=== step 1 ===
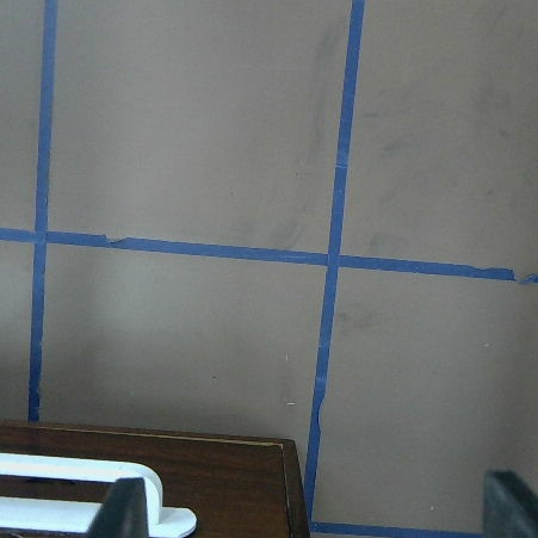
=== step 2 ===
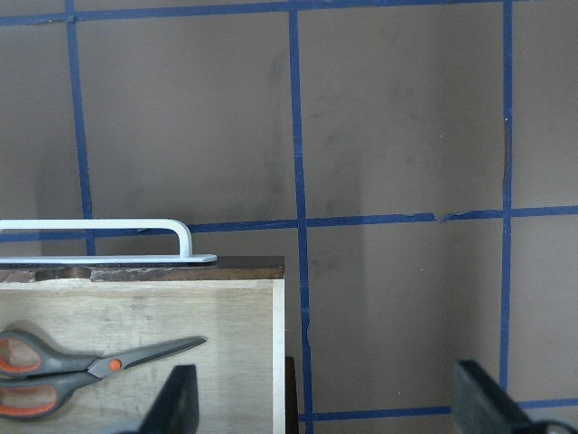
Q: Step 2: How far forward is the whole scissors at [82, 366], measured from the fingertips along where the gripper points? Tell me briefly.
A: About 7.8 inches.
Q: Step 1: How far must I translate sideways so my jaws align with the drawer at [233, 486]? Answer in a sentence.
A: That's 1.5 inches left.
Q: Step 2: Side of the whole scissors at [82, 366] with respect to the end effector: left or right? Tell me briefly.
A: Looks like left.
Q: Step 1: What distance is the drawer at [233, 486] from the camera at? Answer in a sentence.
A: The drawer at [233, 486] sits about 15.4 inches away.
